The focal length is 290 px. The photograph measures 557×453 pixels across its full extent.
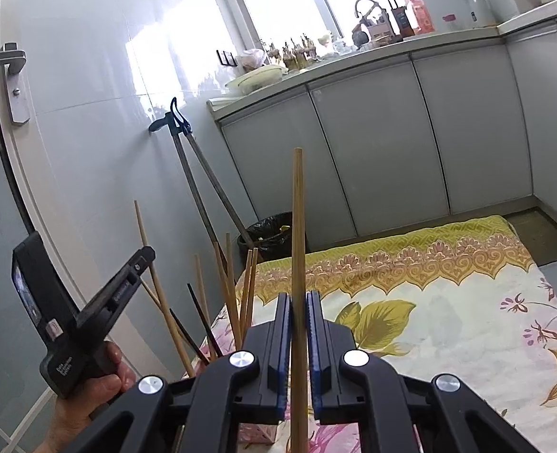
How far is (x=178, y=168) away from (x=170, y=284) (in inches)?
14.71

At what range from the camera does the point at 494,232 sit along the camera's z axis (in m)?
0.455

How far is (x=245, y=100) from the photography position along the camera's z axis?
1087 millimetres

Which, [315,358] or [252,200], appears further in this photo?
[252,200]

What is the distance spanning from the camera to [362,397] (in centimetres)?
6.7

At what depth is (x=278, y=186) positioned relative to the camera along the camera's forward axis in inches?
47.72

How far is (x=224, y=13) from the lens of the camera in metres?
1.539

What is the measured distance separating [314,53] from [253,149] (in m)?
0.797

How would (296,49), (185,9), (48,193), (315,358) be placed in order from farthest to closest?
(296,49), (185,9), (48,193), (315,358)

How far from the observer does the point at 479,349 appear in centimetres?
27.7

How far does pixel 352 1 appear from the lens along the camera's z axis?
133.4 centimetres

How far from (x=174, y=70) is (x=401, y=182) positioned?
977 millimetres

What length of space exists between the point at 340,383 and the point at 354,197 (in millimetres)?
1112

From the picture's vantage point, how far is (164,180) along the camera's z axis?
0.838 m

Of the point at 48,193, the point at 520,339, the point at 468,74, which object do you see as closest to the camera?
the point at 520,339

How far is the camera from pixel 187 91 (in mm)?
1022

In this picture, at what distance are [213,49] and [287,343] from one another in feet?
5.084

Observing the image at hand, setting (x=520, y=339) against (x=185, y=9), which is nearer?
(x=520, y=339)

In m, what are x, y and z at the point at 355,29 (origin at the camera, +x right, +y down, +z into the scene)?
(0.413, -1.109, 1.340)

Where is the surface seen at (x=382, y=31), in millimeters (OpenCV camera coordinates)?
(528, -1039, 1237)

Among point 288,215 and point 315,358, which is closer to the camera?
point 315,358

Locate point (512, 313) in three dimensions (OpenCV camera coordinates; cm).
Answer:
(31.3, 11.7, 28.9)

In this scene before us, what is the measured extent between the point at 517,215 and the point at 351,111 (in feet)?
2.742
